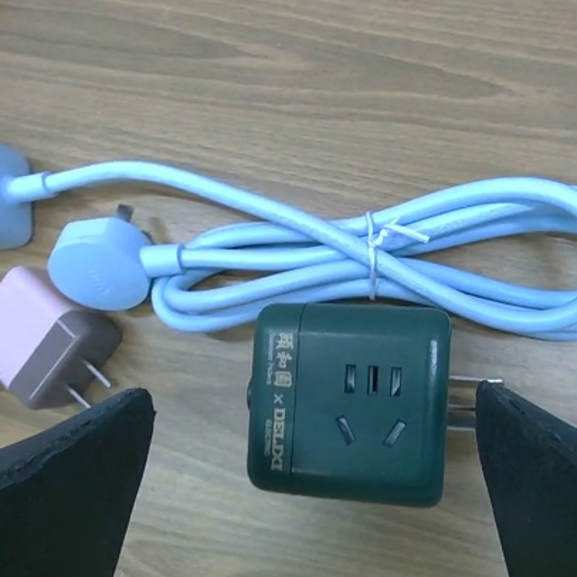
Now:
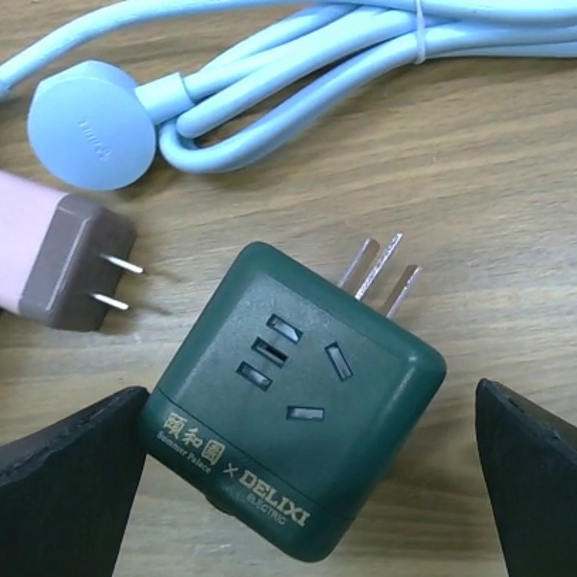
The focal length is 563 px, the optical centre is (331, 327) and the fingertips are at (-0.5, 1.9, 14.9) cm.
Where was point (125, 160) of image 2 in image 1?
[120, 296]
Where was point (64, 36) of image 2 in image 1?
[104, 171]
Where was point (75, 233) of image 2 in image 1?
[65, 347]
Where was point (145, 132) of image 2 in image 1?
[140, 282]
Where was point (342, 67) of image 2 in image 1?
[306, 290]
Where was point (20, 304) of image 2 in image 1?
[10, 385]
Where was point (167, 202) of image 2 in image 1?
[152, 324]
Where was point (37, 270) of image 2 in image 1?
[29, 365]
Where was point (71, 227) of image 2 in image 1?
[63, 341]
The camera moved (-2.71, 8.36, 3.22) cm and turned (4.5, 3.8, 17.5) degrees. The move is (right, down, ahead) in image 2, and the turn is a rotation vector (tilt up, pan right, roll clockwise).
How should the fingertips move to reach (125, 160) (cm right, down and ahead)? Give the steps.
Match in image 1: (120, 296)
Lens distortion: small
With the camera's turn undone = (120, 296) rotated by (-4.5, -3.8, -17.5) degrees = (83, 412)
Disparity in y = 412 - 160 = 252 px
Pixels from centre = 412 - 327 = 85 px
Depth = (focal length * move down - pixels from centre * move ahead) / disparity = (563 * 8.36 - 85 * 3.22) / 252 = (4706.68 - 273.7) / 252 = 4432.98 / 252 = 17.6 cm
Right of the camera = (x - centre x) * depth / focal length = (125 - 331) * 17.6 / 563 = -6.4 cm
Down from the camera = (y - centre y) * depth / focal length = (160 - 327) * 17.6 / 563 = -5.2 cm
Offset = (right, down, depth) - fingertips = (-6.4, -5.2, 17.6) - (-0.5, 1.9, 14.9) = (-5.9, -7.1, 2.7) cm
Would closing now pinch that exact spot? no
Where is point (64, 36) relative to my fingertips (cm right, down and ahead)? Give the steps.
Match in image 1: (104, 171)
Lens distortion: small
With the camera's turn undone = (104, 171) rotated by (-4.5, -3.8, -17.5) degrees = (32, 295)
Disparity in y = 295 - 36 = 259 px
Pixels from centre = 295 - 327 = -32 px
Depth = (focal length * move down - pixels from centre * move ahead) / disparity = (563 * 8.36 - (-32) * 3.22) / 259 = (4706.68 - (-103.04)) / 259 = 4809.72 / 259 = 18.6 cm
Right of the camera ≈ -9.0 cm
Down from the camera ≈ -9.8 cm
Offset = (right, down, depth) - fingertips = (-9.0, -9.8, 18.6) - (-0.5, 1.9, 14.9) = (-8.5, -11.7, 3.7) cm
Would closing now pinch that exact spot? no
